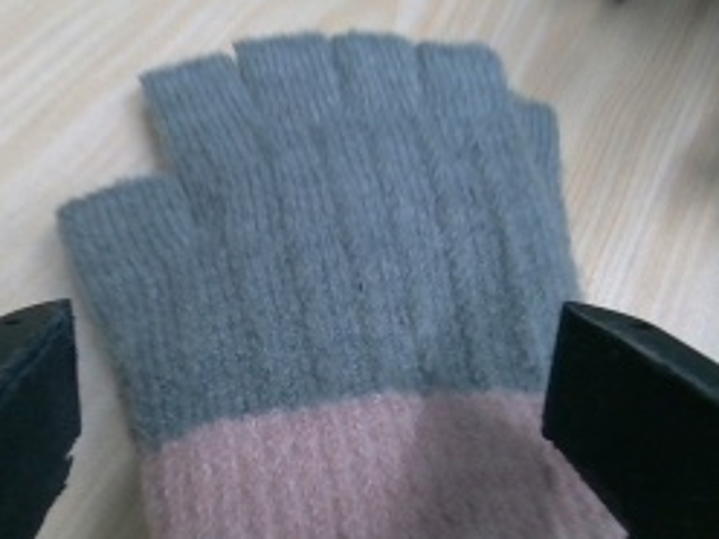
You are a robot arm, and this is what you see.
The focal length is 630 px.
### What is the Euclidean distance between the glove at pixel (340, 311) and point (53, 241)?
roughly 0.070 meters

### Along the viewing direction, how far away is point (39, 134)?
I'd estimate 0.152 meters.

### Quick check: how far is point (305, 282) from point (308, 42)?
Around 0.075 meters, point to point.

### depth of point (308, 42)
Close to 0.170 meters.

